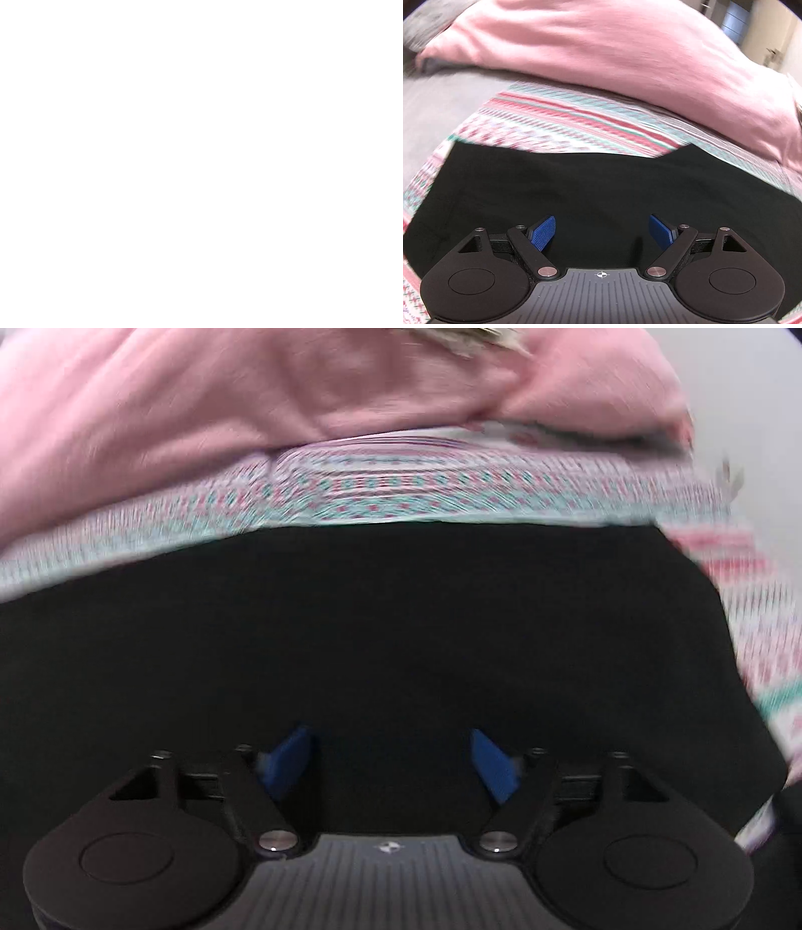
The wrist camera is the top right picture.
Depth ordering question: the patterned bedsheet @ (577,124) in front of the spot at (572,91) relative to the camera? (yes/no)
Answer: Yes.
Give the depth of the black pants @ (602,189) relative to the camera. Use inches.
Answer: About 8.3 inches.
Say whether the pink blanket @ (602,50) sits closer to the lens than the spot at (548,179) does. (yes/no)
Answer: No.
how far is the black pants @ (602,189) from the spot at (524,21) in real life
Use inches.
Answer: About 17.1 inches.
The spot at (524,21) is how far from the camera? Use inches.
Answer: About 12.0 inches.
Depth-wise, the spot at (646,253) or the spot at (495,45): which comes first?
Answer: The spot at (646,253).
